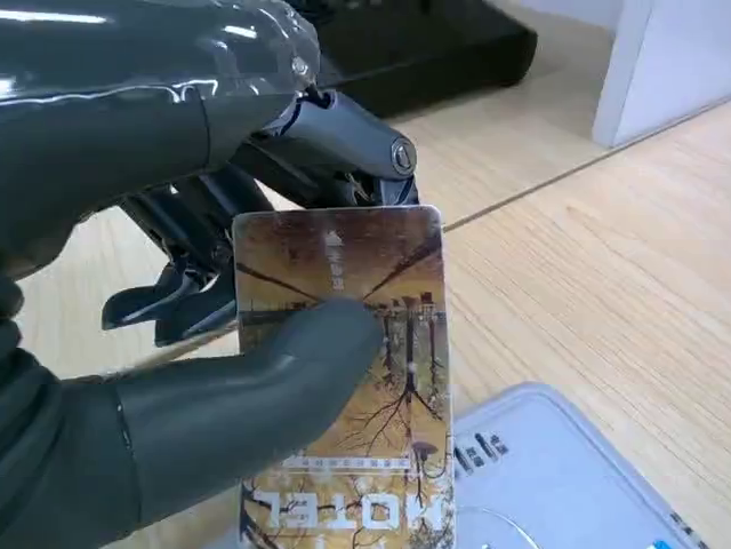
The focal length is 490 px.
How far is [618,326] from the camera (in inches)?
7.68

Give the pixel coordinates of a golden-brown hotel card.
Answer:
(370, 432)

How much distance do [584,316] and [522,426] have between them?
81 mm

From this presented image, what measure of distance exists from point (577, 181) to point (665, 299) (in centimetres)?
9.4

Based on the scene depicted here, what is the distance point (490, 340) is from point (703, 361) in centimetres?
7.8

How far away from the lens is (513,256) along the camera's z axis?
0.758ft

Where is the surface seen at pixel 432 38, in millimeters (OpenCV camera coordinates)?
(49, -171, 354)

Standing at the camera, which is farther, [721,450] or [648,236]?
[648,236]

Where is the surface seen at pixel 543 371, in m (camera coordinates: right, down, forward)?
(0.066, 0.036, 0.180)

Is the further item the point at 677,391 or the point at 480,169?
the point at 480,169

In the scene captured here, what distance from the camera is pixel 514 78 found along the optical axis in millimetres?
367

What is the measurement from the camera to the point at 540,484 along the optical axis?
0.12 m

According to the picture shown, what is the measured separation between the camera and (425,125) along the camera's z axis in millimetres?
339

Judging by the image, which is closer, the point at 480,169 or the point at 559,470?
the point at 559,470

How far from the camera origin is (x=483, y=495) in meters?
0.13

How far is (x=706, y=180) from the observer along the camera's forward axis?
0.866 ft

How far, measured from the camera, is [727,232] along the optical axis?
231 mm

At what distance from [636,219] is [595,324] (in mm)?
80
